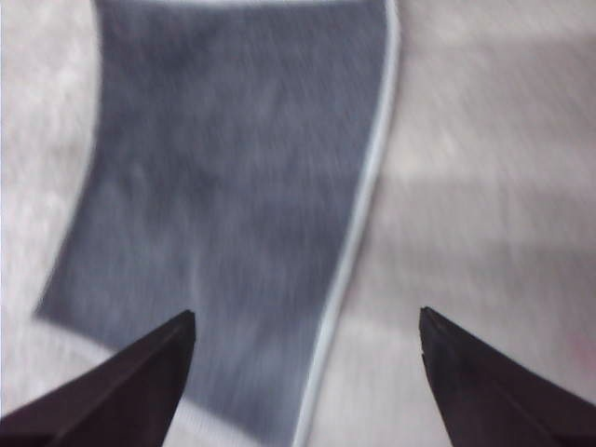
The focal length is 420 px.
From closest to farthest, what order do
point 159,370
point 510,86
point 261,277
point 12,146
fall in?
point 159,370, point 510,86, point 261,277, point 12,146

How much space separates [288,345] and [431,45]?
168mm

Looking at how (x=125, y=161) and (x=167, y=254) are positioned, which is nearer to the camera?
(x=167, y=254)

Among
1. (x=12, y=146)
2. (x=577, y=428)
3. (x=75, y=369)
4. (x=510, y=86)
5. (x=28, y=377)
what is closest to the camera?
(x=577, y=428)

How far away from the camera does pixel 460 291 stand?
0.182m

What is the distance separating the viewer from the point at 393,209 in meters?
0.204

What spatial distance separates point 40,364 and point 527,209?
0.338 meters

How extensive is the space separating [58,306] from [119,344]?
7.7cm

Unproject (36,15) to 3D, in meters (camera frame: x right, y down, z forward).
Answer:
(-0.280, -0.215, 0.436)

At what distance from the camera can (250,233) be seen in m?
0.242

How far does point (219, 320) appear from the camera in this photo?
24.0cm

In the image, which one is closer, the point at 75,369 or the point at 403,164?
the point at 403,164

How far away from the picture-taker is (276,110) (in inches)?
9.94

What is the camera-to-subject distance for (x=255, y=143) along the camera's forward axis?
0.255 m

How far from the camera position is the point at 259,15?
0.905 ft

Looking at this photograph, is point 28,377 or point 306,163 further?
point 28,377

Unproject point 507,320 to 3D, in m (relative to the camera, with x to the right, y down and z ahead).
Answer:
(0.081, 0.040, 0.171)

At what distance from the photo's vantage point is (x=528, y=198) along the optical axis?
0.176m

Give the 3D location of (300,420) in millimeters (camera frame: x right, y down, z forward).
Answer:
(-3, 96, 204)

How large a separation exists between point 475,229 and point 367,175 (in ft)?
0.193

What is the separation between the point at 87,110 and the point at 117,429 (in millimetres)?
335

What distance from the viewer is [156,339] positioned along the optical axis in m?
0.103

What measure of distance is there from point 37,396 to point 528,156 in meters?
0.352
